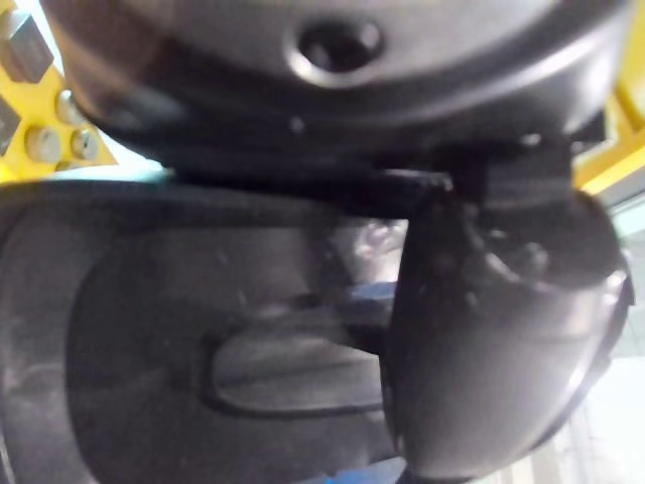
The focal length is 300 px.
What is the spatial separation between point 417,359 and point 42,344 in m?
0.084

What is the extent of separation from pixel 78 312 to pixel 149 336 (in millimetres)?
17

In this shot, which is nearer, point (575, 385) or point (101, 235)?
point (575, 385)

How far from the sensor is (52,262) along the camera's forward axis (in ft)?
0.219

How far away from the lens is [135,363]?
0.076 m

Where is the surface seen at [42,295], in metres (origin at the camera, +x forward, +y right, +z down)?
(0.067, -0.066, 0.009)

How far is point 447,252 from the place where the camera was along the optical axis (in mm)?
52

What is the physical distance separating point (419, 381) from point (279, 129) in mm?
55

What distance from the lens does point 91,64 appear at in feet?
0.143

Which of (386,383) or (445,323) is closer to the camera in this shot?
(445,323)

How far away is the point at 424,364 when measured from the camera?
0.198 feet

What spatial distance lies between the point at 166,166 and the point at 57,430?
0.217ft

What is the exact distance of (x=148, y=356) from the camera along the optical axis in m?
0.077

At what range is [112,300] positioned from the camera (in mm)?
73

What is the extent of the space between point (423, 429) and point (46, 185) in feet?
0.314

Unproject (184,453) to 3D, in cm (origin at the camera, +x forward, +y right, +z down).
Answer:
(8.2, -4.1, 5.3)

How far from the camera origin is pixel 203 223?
0.231 ft

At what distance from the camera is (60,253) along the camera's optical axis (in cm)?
6.7

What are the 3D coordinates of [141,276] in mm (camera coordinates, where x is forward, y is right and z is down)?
(73, -47, 5)

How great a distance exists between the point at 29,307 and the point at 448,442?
0.095 m
